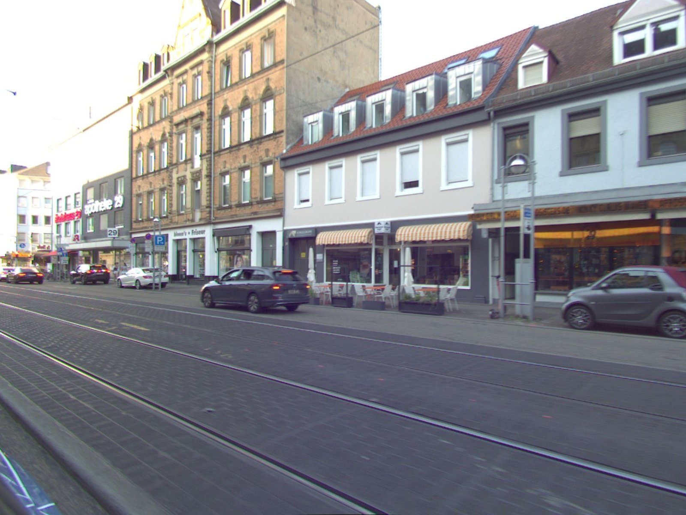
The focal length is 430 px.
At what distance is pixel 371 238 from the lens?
65.5 ft

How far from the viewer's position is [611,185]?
13560 mm

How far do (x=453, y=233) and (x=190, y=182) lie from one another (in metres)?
21.7

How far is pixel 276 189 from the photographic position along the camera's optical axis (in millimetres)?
25027

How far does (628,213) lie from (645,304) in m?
3.59

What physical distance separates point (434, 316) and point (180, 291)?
1915 cm

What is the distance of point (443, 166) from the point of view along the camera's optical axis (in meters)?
17.7

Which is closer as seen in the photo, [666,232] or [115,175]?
[666,232]

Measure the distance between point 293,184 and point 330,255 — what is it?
4.69 metres

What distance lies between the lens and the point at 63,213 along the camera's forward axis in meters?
52.6

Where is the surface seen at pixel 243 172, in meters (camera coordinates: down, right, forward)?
(-5.28, -6.36, 27.57)

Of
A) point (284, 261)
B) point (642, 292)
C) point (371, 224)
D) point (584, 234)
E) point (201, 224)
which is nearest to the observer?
point (642, 292)

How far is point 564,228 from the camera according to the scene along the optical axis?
569 inches

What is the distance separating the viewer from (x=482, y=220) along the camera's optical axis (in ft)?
48.1

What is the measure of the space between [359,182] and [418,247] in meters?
4.64

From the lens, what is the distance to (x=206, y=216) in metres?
29.7

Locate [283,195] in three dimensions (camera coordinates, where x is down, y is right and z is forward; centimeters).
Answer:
(-345, -342, 2466)

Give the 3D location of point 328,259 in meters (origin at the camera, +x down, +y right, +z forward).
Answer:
(0.08, -0.77, 22.54)

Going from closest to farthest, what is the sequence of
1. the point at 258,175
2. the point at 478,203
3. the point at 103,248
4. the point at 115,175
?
1. the point at 478,203
2. the point at 258,175
3. the point at 103,248
4. the point at 115,175

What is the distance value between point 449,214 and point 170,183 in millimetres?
24133

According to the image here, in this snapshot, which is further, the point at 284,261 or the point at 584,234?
the point at 284,261

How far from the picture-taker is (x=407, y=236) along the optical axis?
18.2m

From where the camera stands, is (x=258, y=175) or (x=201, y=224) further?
(x=201, y=224)
